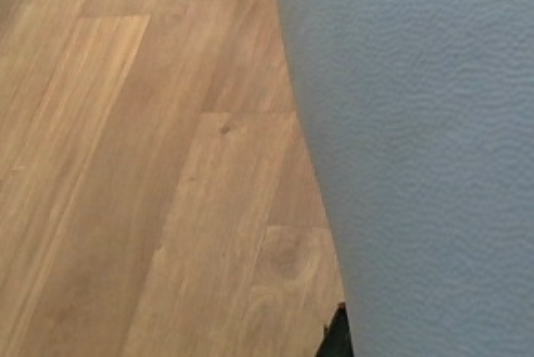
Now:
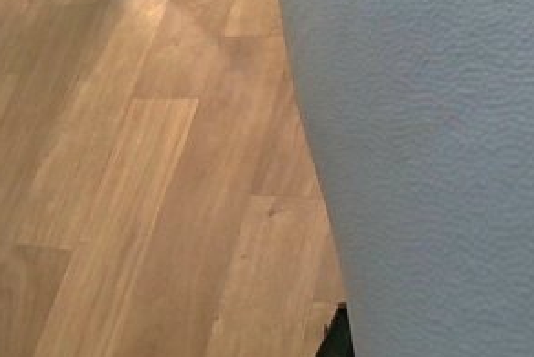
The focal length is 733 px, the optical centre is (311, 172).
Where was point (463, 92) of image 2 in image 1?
moved
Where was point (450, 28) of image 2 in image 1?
moved
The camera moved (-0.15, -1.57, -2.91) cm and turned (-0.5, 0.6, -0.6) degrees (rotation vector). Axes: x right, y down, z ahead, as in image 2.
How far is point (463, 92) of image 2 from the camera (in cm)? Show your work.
Same point in image 1: it moved, so can't triangulate
Depth: about 6.3 cm
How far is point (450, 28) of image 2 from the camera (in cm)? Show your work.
Same point in image 1: it moved, so can't triangulate
Depth: about 6.3 cm
